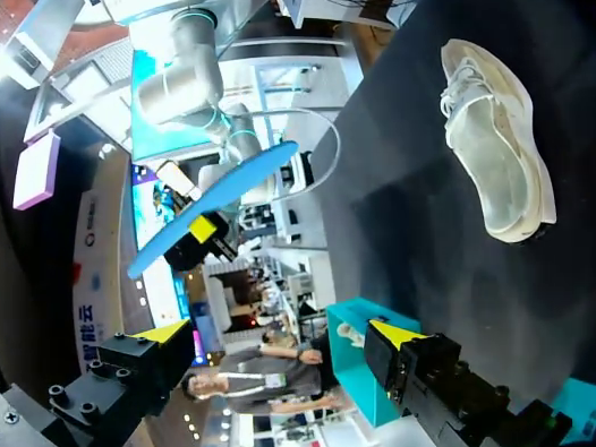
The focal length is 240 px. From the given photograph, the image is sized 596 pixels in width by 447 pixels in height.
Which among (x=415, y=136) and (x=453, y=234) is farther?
(x=415, y=136)

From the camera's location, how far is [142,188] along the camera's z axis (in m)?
5.709

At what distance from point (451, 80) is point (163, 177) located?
508.4 centimetres

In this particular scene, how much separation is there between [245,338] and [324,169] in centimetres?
664.8

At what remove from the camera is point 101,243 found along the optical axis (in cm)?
411.9

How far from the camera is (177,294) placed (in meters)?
5.991

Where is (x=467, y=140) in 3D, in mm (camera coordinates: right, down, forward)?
(212, -104, 231)

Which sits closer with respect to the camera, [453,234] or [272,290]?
[453,234]

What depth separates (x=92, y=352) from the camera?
347.0 centimetres

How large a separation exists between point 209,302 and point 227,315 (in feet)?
2.100

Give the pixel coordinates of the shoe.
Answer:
(497,151)

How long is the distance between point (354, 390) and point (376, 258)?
1.512 feet

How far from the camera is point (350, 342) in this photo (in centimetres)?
81.8

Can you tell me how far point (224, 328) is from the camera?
20.637 feet

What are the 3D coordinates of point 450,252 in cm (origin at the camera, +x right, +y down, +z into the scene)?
(29.5, 5.3, 39.3)

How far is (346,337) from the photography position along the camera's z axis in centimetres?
81.5

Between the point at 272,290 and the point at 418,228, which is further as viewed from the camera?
the point at 272,290

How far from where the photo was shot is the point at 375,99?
1.738 ft
